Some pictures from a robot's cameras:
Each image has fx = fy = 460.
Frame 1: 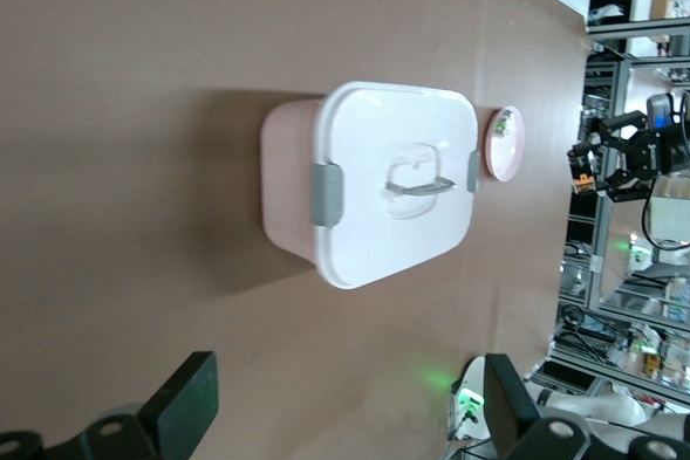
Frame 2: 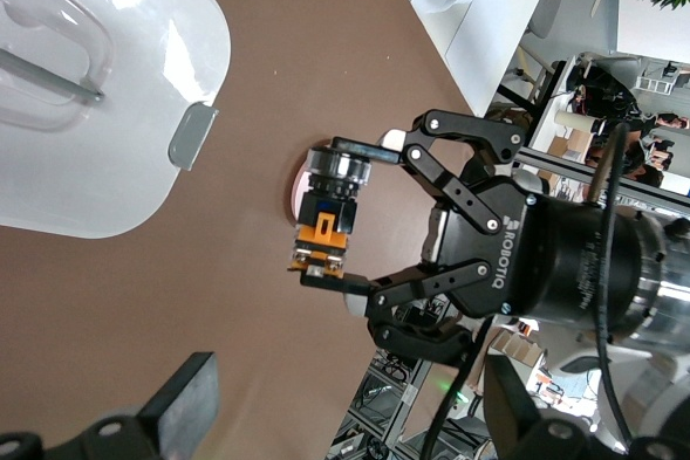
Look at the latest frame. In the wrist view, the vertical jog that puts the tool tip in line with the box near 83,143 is 95 mm up.
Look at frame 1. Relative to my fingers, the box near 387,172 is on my right.
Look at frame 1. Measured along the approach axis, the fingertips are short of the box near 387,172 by 390 mm.
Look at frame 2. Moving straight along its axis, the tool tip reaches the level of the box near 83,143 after 189 mm.
